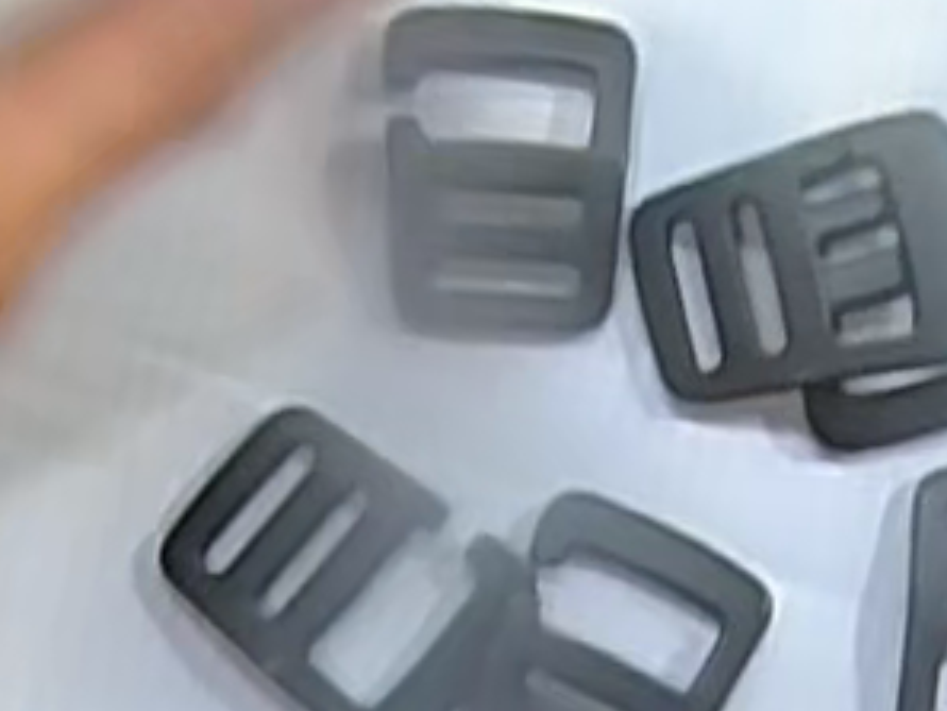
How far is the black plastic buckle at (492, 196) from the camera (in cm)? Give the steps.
Endpoints: (507, 9), (507, 341)
Actual size ≈ 4.4 cm
Apparent size = 341 - 9 = 332 px
Focal length ≈ 2030 px
Depth = focal length · actual size / apparent size = 2030 · 4.4 / 332 = 26.9 cm
